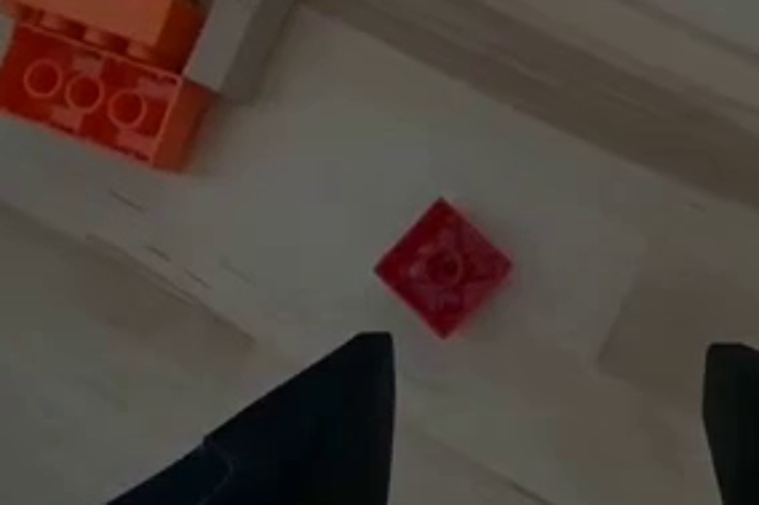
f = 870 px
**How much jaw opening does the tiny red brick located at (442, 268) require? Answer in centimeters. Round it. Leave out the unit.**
3

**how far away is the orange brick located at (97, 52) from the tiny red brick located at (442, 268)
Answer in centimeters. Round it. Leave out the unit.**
14

